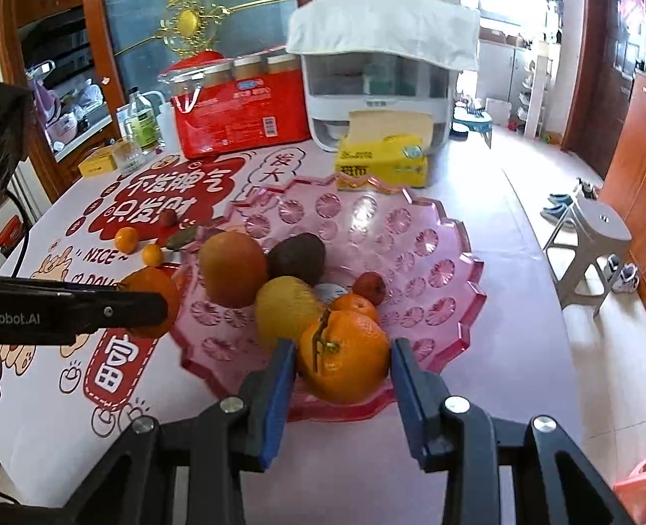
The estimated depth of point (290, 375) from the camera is 10 centimetres.
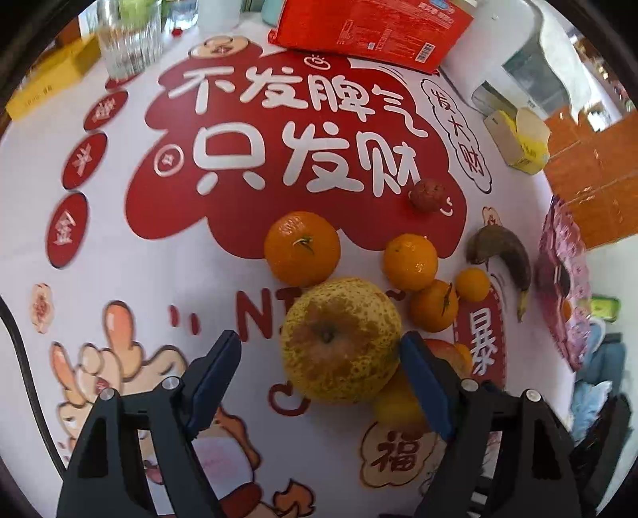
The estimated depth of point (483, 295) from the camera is 18 centimetres.
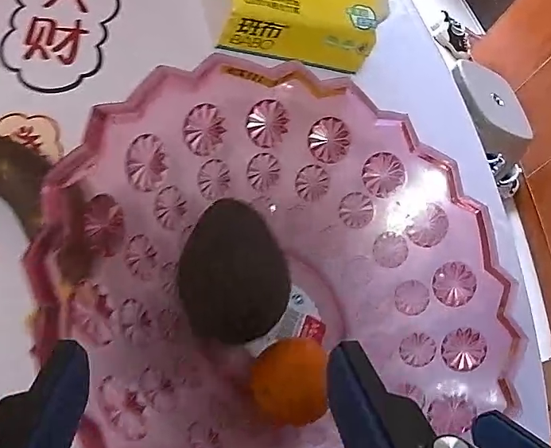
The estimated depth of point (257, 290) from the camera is 23 centimetres.
